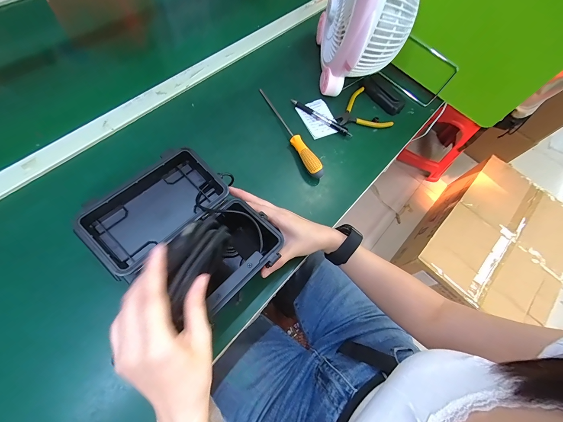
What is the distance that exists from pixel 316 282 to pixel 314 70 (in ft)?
1.564

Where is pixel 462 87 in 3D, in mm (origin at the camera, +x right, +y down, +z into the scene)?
(410, -281, 597)

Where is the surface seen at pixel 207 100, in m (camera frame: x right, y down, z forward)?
(-0.150, -0.223, 0.531)

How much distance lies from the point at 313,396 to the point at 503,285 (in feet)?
2.726

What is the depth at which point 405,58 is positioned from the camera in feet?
1.991

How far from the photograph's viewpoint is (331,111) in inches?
21.79

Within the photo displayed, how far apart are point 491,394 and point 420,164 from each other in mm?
1190

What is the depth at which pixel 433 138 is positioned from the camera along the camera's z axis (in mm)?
1447

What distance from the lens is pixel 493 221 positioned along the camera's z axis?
971mm

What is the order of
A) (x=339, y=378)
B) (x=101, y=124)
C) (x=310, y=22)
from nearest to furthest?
(x=339, y=378), (x=101, y=124), (x=310, y=22)

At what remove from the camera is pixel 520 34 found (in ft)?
1.137

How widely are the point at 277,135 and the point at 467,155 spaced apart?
4.023 feet

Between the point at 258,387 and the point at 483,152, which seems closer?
the point at 258,387

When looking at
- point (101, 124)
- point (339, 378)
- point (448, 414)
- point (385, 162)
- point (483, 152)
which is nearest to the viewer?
point (448, 414)

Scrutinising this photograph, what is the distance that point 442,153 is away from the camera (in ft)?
4.483

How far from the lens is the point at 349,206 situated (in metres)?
0.495

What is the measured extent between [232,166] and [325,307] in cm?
34.3

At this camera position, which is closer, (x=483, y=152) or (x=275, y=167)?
(x=275, y=167)

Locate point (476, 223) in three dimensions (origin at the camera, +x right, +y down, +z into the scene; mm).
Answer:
(719, 46, 971)

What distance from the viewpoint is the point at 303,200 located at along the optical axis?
0.478 meters

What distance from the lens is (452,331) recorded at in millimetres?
363

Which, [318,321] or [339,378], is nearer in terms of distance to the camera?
[339,378]

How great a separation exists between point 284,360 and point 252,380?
0.068 metres
